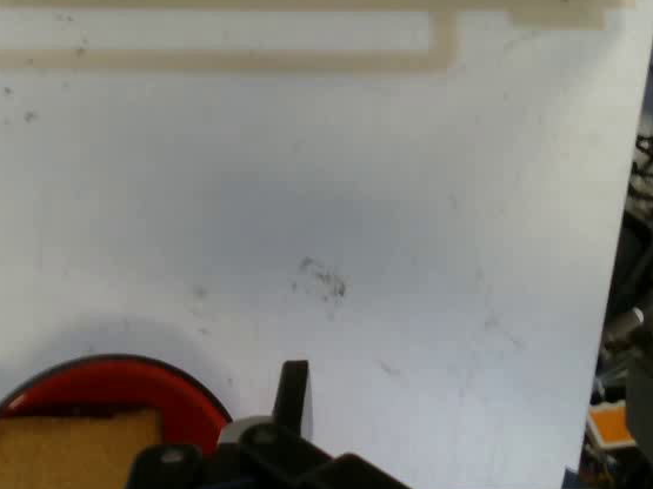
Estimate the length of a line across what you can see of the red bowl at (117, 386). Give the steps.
True size ≈ 11.1 cm
Edge pixels: (28, 383), (226, 411)
Apparent size = sqrt((226 - 28)^2 + (411 - 383)^2) = 200 px
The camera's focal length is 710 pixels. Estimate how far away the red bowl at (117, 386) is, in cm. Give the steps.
Depth = focal length * true size / apparent size = 710 * 11.1 / 200 = 39.4 cm
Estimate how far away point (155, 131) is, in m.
0.472
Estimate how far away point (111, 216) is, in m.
0.455
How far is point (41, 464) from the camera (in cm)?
37.8
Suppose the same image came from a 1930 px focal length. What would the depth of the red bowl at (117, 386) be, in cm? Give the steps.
Depth = focal length * true size / apparent size = 1930 * 11.1 / 200 = 107.1 cm
